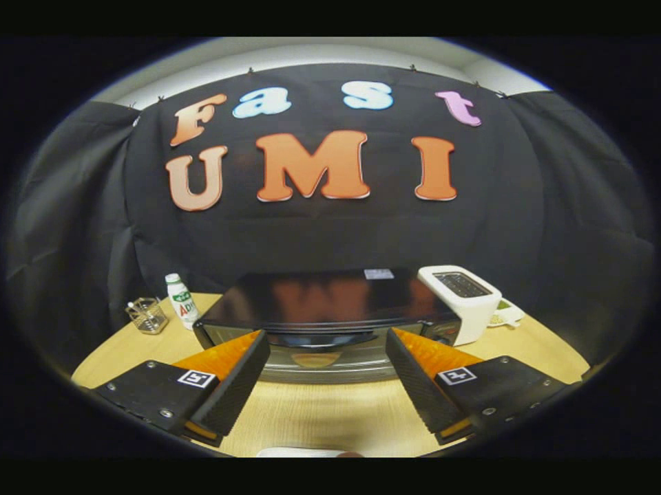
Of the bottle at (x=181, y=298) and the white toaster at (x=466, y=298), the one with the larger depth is the bottle.
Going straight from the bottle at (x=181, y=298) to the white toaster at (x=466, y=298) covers 64.8 centimetres.
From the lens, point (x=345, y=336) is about 26.0 centimetres away.
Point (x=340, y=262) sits 76.6 centimetres from the camera.
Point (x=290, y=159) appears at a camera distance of 67.9 centimetres.
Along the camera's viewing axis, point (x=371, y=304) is 31.8 centimetres out.
